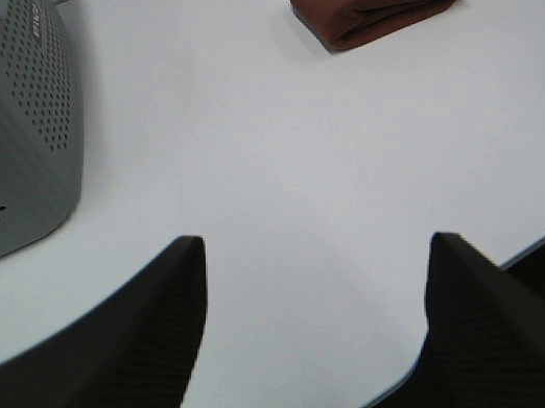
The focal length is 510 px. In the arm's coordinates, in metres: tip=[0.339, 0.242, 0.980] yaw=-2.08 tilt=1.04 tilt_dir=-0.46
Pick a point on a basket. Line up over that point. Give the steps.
Basket: at (24, 116)
Going straight down, the gripper lands: below the image
Offset right in the image ≈ -0.223 m
Offset up in the image ≈ 0.198 m
Image right, in the arm's axes = (cos(yaw), sin(yaw)) = (cos(-2.08), sin(-2.08)) = (-0.487, -0.873)
Image up, in the arm's axes = (-sin(yaw), cos(yaw)) = (0.873, -0.487)
Move = offset right × image right + offset up × image up = -0.223 × (-0.487, -0.873) + 0.198 × (0.873, -0.487) = (0.281, 0.098) m
Target = tip + move = (0.339, 0.242) + (0.281, 0.098) = (0.620, 0.340) m
Distance to move = √(0.281² + 0.098²) = 0.298 m
Lined up to begin with (within 0.02 m)? 0.298 ≥ 0.02, so no
